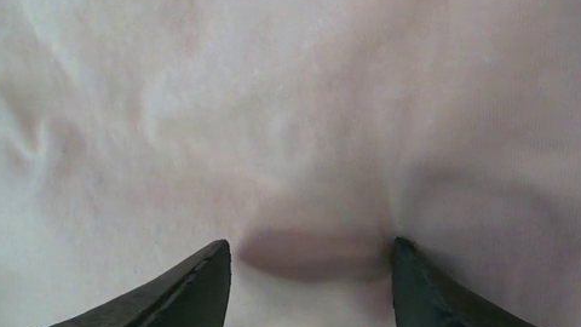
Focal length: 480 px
How far does the TCP still need to travel forward to reach the level of the cloth located at (x=308, y=87)?
(A) 14mm
(B) 26mm
B
